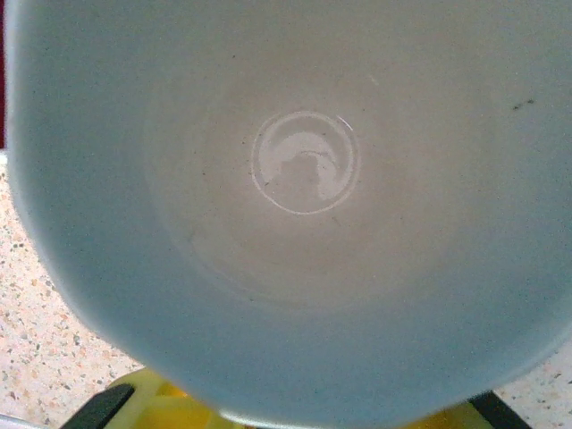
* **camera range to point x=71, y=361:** 16.7 cm
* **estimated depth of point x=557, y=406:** 16.1 cm
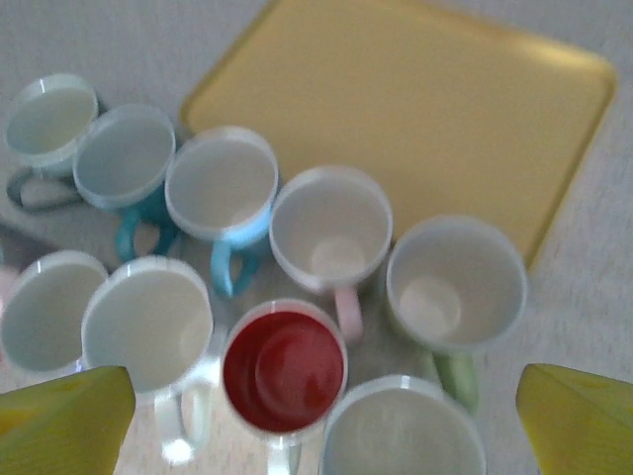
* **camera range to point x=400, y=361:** 31.6 cm
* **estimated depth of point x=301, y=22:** 45.2 cm
